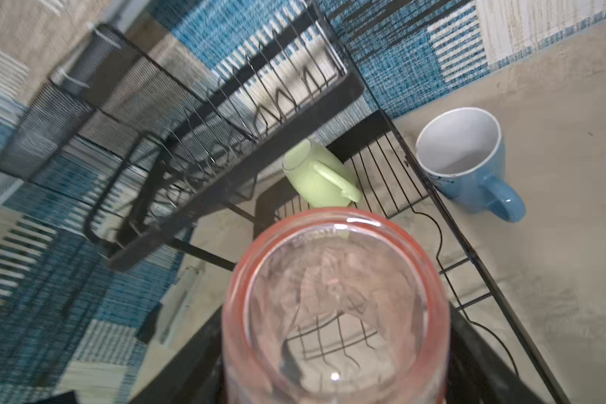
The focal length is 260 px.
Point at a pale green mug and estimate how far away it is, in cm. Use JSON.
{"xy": [318, 175], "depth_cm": 38.0}
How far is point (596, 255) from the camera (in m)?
0.236
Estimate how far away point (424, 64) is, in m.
0.445
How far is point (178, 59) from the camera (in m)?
0.459
